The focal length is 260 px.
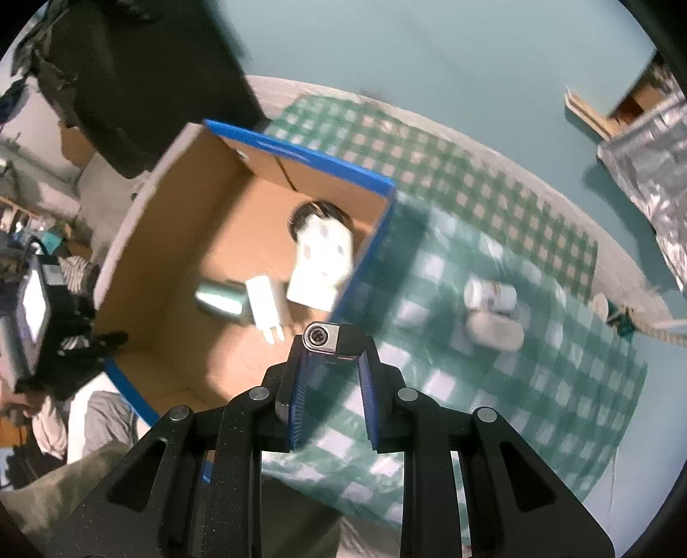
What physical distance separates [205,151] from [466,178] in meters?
0.627

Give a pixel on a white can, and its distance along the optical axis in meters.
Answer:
(490,295), 0.236 meters

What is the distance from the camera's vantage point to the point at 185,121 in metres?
0.660

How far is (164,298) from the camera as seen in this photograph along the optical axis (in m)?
0.299

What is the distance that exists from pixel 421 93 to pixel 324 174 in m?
0.554

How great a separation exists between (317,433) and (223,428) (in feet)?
0.782

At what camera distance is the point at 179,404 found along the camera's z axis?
0.241m

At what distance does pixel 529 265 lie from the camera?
0.261 m

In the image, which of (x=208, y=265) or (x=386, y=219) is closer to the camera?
(x=386, y=219)

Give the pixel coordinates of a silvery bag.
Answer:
(648, 158)

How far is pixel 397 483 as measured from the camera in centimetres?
23.4

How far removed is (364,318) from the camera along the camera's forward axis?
27.8cm

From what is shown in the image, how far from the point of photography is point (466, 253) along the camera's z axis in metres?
0.275

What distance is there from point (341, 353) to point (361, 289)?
182 mm

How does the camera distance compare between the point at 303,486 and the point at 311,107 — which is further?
the point at 311,107

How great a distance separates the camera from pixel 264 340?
0.284 metres

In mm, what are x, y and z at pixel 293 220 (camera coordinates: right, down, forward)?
(-42, -61, 279)

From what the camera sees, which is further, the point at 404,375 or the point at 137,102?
the point at 137,102

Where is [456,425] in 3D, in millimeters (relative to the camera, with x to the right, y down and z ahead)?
(38, 45, 66)
